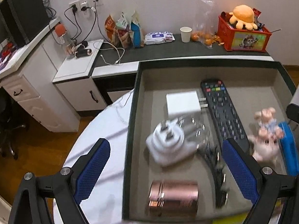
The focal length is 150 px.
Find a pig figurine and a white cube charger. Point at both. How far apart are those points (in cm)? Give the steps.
Pig figurine: pixel (265, 140), depth ≈ 16.5 cm
White cube charger: pixel (182, 103), depth ≈ 22.5 cm
Difference across the image ≈ 12.1 cm
Depth difference = 22.5 - 16.5 = 6.0 cm
Straight-line distance = √(difference across the image² + depth difference²) = √(12.1² + 6.0²) = 13.5 cm
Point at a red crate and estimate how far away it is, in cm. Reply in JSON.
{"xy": [243, 38], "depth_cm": 78.0}
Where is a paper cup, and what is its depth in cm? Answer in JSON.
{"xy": [186, 34], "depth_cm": 88.5}
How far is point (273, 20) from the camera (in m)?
0.852
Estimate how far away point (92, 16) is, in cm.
82.2
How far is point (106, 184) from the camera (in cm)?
17.8
